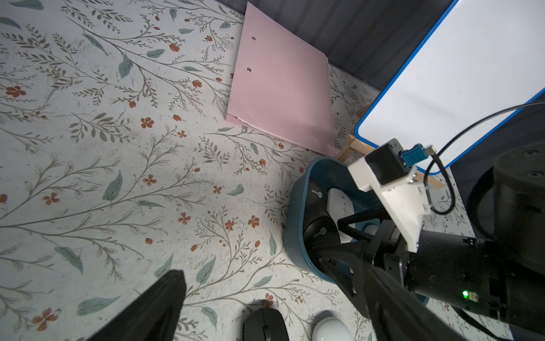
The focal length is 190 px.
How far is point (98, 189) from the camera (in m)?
0.21
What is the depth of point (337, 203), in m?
0.32
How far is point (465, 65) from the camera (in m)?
0.26
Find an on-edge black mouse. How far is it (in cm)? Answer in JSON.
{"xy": [264, 327], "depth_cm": 21.6}
